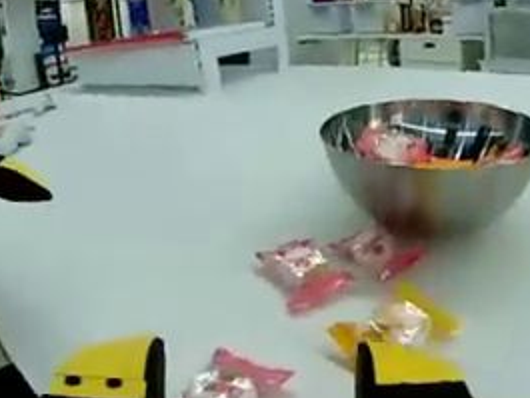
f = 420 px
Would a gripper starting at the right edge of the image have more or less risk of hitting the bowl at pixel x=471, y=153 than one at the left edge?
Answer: more
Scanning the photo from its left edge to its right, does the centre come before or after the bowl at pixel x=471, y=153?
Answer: before
